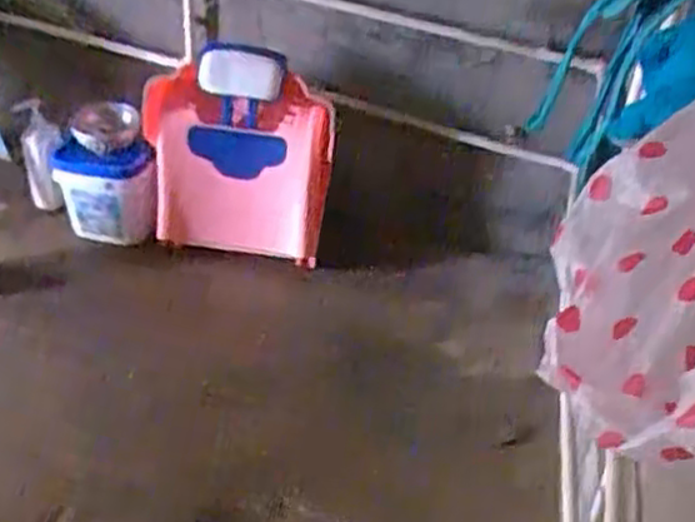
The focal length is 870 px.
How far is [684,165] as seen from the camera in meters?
0.320

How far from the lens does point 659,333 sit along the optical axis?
0.996 ft

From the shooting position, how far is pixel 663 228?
31.4 centimetres

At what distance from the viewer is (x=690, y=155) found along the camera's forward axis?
320mm

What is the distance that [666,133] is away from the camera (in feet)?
1.085

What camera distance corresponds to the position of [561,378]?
305mm

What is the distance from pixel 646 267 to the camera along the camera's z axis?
0.313m

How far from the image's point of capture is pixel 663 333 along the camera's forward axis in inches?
11.92
